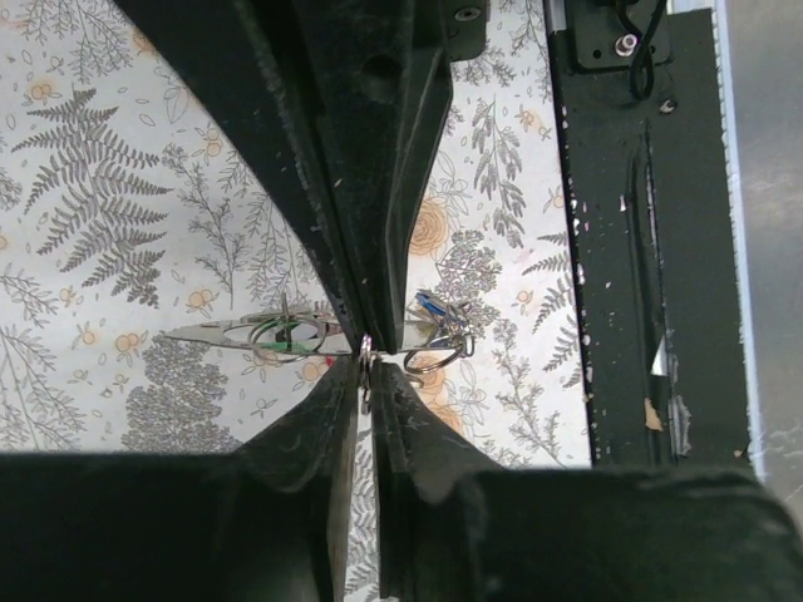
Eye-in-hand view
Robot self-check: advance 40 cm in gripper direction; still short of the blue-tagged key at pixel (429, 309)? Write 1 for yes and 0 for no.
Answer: 0
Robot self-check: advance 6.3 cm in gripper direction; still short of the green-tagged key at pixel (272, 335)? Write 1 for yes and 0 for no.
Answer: 1
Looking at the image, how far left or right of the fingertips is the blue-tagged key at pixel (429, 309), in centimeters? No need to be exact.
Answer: Something like 4 cm right.
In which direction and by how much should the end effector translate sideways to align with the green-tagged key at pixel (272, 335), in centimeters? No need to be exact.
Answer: Something like 7 cm left.
